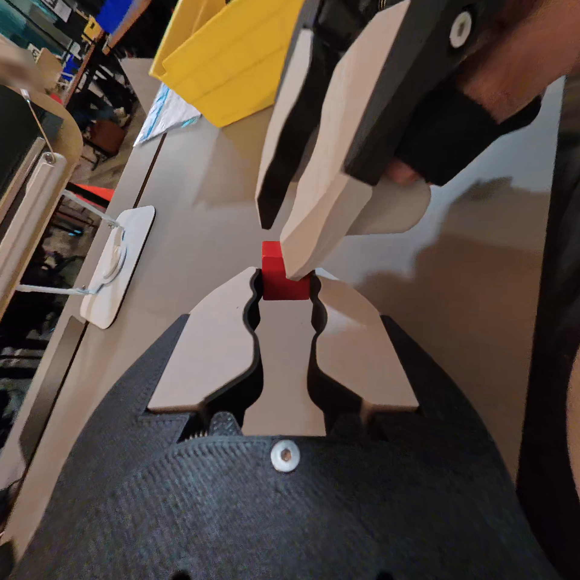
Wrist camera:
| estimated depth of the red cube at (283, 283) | 0.13m. |
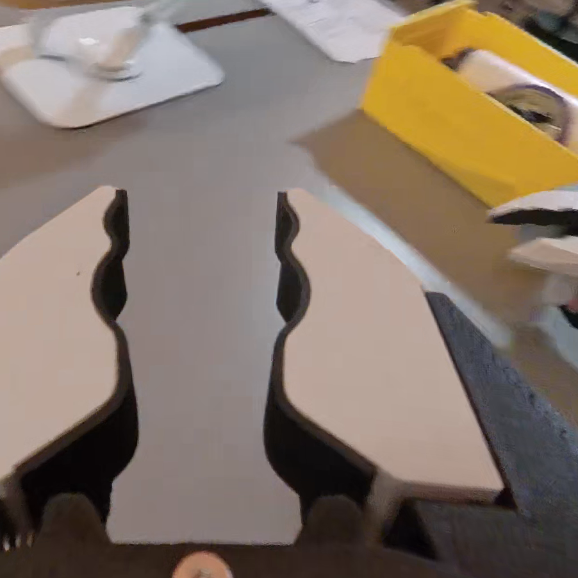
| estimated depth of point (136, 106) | 0.49m. |
